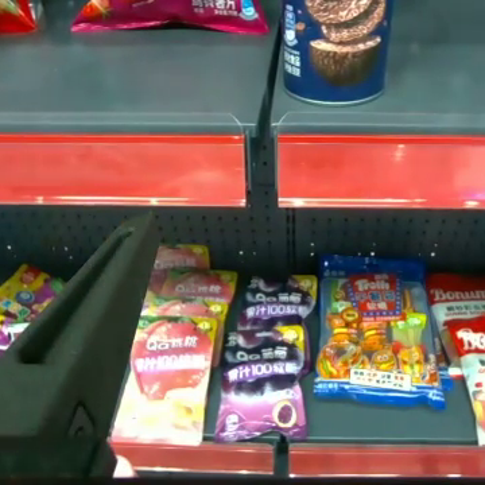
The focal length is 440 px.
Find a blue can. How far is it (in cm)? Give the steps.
Pixel: (336, 28)
Opposite edges: (283, 52), (387, 52)
Apparent size = 387 - 283 = 104 px
Real size ≈ 6.0 cm
Depth = focal length × real size / apparent size = 440 × 6.0 / 104 = 25.4 cm
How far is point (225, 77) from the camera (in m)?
0.302
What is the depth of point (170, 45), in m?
0.353
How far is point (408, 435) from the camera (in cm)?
52.8
